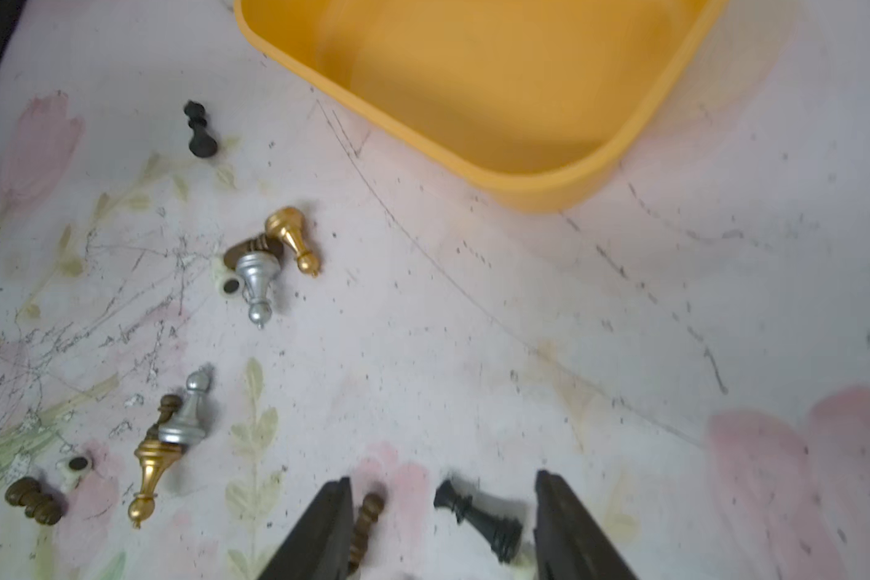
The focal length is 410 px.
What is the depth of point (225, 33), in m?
0.34
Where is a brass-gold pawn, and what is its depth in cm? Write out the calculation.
Position in the image: (286, 222)
Edges: (274, 213), (320, 263)
Size in the image = sqrt((320 - 274)^2 + (263 - 213)^2) = 68 px
Actual size ≈ 4.0 cm
Distance = focal length * actual size / size in the image = 410 * 4.0 / 68 = 24.1 cm
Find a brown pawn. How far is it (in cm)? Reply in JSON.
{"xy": [372, 504], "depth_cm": 20.9}
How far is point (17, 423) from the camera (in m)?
0.32
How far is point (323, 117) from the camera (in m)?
0.28
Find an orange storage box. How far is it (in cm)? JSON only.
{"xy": [507, 30], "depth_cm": 24.7}
